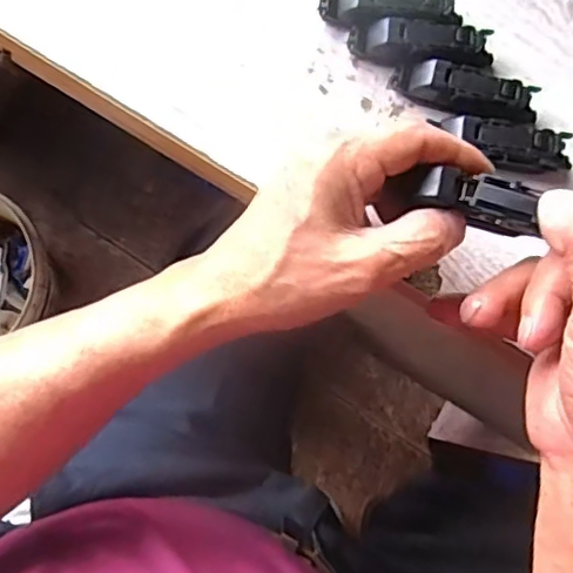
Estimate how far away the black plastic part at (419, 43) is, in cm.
36.8
